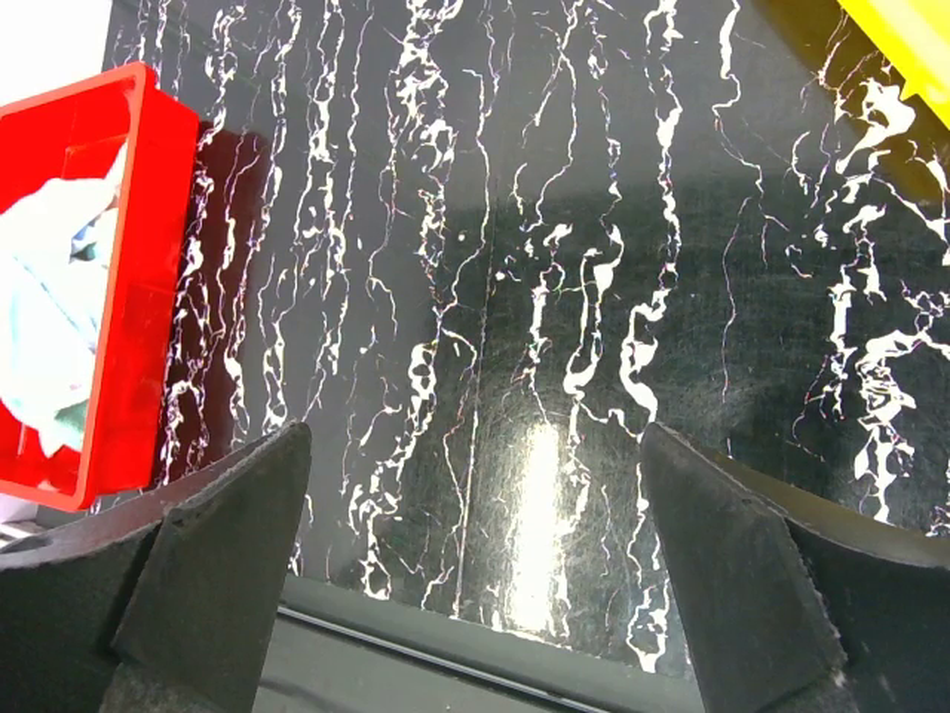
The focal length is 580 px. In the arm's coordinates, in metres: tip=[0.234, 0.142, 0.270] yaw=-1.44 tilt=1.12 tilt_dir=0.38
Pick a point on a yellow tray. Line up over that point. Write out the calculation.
Yellow tray: at (909, 30)
Where the gripper would land: (667, 459)
Error right in the picture ≈ 0.145 m
Error up in the picture ≈ 0.205 m
Picture right, in the arm's axes = (cos(yaw), sin(yaw)) = (cos(-1.44), sin(-1.44)) = (0.130, -0.991)
Picture up, in the arm's axes = (-sin(yaw), cos(yaw)) = (0.991, 0.130)
Move = error right · picture right + error up · picture up = 0.145 · (0.130, -0.991) + 0.205 · (0.991, 0.130) = (0.222, -0.117) m
Goal = tip + move = (0.234, 0.142) + (0.222, -0.117) = (0.456, 0.025) m
Length of the move = √(0.222² + (-0.117)²) = 0.251 m
Lined up before the move (within 0.02 m)? 0.251 ≥ 0.02, so no
